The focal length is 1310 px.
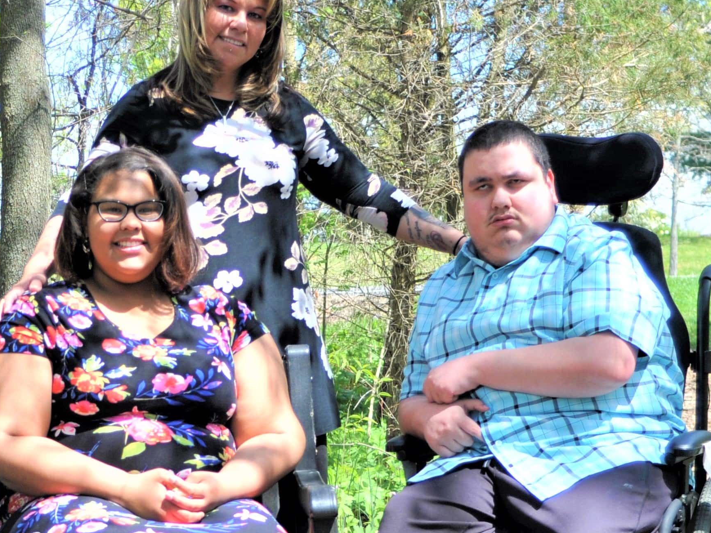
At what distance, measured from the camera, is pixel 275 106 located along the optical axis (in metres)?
3.27

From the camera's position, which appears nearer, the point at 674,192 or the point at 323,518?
the point at 323,518

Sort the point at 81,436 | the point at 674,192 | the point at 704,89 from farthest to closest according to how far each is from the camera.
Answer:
the point at 674,192 → the point at 704,89 → the point at 81,436

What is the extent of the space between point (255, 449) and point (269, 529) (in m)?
0.22

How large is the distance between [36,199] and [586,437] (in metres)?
2.61

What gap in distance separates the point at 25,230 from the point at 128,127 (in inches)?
68.7

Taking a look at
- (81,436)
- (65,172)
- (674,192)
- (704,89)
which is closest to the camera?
(81,436)

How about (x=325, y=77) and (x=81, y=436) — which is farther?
(x=325, y=77)

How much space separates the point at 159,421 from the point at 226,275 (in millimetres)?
458

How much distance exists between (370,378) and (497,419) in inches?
156

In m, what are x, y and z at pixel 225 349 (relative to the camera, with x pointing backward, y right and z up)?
(-2.91, -0.29, -0.18)

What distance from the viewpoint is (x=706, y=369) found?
3.11 meters

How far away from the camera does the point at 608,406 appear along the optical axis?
2950mm

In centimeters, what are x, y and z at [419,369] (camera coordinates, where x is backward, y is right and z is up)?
(-315, 15, -25)

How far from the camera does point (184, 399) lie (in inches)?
111

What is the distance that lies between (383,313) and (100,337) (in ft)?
14.0

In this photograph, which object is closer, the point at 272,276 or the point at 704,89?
the point at 272,276

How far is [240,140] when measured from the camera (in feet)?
10.5

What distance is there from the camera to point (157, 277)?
115 inches

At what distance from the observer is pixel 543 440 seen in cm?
290

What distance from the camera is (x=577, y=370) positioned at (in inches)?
113

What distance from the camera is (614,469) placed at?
2823 mm

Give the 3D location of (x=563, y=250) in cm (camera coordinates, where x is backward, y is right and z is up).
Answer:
(-303, 46, 3)
